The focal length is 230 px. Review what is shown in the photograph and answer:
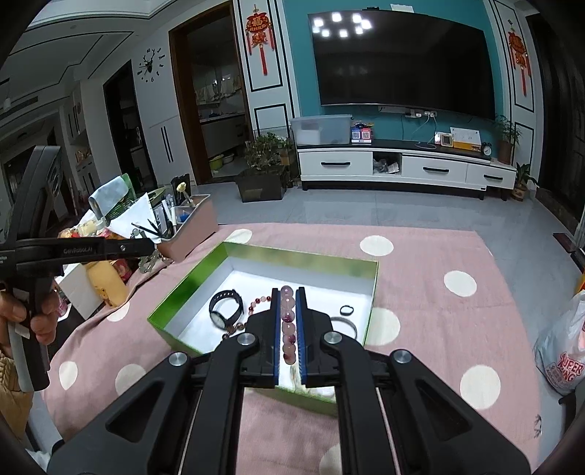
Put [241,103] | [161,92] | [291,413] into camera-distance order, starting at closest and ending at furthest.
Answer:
[291,413]
[161,92]
[241,103]

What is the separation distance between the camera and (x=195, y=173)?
256.7 cm

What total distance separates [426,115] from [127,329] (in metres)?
2.254

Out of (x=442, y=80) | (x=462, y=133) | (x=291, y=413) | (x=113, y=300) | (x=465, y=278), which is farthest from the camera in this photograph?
(x=462, y=133)

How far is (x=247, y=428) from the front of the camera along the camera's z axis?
0.187 metres

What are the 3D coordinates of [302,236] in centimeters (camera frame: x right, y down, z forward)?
(3.0, -0.2, 51.4)

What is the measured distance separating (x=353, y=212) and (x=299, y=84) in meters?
1.259

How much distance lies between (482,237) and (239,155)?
3.618m

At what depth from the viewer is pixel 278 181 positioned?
69.01 inches

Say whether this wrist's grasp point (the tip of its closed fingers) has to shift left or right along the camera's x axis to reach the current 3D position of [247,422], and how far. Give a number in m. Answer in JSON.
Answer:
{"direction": "left", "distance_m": 0.050}

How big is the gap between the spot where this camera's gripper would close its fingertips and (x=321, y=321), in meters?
0.040

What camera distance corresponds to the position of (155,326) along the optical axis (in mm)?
248

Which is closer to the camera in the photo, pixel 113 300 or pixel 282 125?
pixel 113 300

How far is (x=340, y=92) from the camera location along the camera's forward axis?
1588 mm

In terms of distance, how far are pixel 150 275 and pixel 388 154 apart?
182.2cm

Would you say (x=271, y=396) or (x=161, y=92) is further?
(x=161, y=92)

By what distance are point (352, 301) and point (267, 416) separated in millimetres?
213

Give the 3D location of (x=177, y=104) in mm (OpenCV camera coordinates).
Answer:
(-1327, -1564, 2077)

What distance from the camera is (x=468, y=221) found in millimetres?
1221

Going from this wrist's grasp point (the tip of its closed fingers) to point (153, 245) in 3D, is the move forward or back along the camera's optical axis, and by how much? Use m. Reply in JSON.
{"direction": "forward", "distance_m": 0.077}

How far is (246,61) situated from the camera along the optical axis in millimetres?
1634

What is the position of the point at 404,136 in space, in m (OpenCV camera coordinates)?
(1.025, -0.899, 1.667)

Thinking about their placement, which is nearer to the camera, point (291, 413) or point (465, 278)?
point (291, 413)

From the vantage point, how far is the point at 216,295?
0.356 m

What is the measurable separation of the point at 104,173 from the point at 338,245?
380.4 centimetres

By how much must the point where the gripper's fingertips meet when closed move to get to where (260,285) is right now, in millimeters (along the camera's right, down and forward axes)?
(-52, 49, 266)

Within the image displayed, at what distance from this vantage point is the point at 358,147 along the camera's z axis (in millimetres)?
1570
